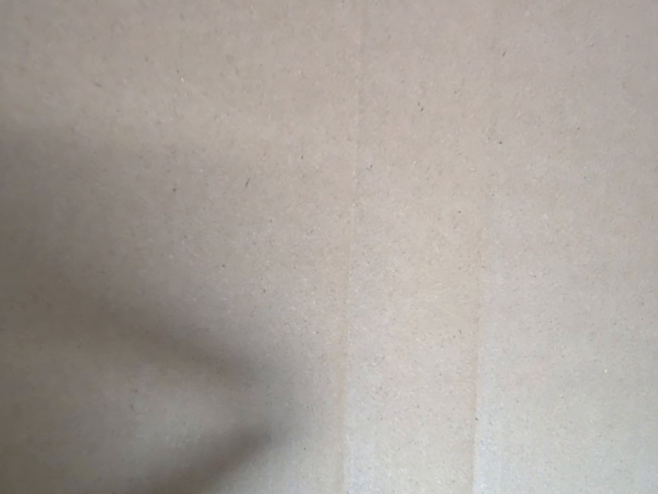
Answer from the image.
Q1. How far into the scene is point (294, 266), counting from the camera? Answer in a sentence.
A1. Seen from the camera, point (294, 266) lies at a depth of 116 millimetres.

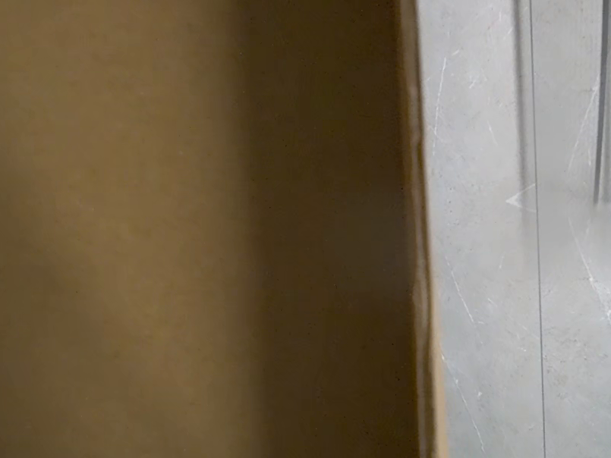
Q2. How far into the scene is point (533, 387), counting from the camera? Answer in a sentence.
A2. Seen from the camera, point (533, 387) lies at a depth of 590 millimetres.

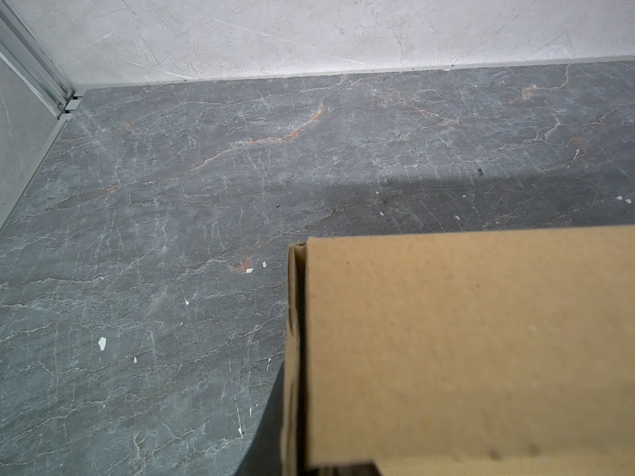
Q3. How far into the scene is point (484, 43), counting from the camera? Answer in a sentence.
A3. Seen from the camera, point (484, 43) lies at a depth of 373 millimetres.

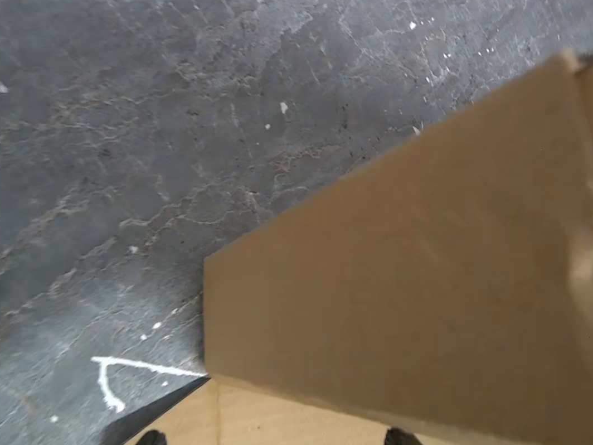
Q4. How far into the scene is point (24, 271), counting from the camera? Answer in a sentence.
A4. Seen from the camera, point (24, 271) lies at a depth of 144 millimetres.

